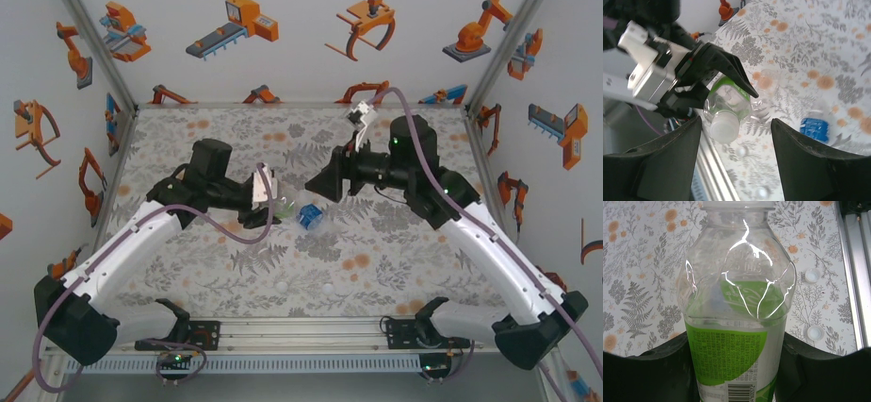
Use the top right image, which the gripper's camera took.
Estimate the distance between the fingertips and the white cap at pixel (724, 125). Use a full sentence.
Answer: From the end effector fingertips to the white cap at pixel (724, 125) it is 3.1 centimeters.
